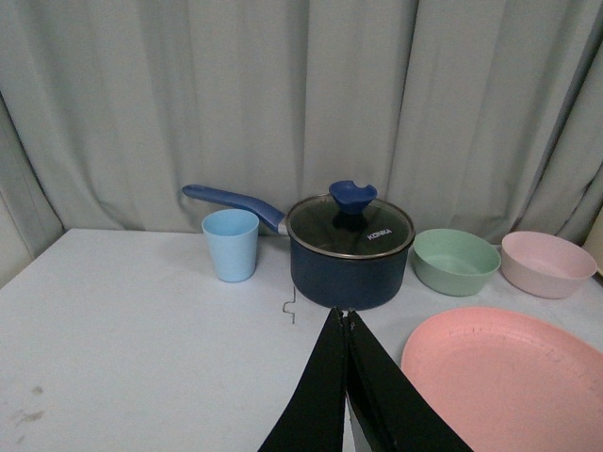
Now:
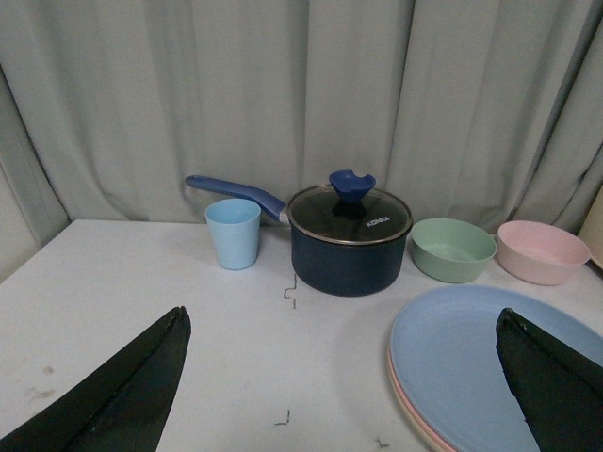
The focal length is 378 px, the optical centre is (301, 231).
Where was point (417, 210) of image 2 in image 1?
[419, 220]
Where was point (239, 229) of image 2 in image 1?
[237, 241]
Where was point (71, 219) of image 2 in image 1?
[65, 229]
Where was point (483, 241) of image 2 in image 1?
[487, 253]
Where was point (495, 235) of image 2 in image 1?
[498, 246]
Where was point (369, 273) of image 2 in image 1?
[371, 287]
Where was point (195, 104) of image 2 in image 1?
[192, 113]
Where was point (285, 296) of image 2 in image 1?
[284, 310]
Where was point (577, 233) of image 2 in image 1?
[582, 244]
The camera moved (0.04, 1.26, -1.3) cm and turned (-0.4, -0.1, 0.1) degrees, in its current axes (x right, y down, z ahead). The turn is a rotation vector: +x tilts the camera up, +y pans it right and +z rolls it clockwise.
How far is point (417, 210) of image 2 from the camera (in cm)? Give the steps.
Match in image 1: (419, 220)
Lens distortion: small
Without the rotation = (419, 220) rotated by (0.4, 0.1, -0.1) degrees = (420, 217)
Disparity in y = 217 − 210 = 7 px, too small to triangulate
Depth by eye ≈ 60.7 cm
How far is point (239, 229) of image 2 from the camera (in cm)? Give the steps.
Match in image 1: (237, 241)
Lens distortion: small
Without the rotation = (237, 241) rotated by (0.4, 0.1, -0.1) degrees = (238, 238)
Disparity in y = 238 − 229 = 9 px, too small to triangulate
Depth by eye ≈ 49.6 cm
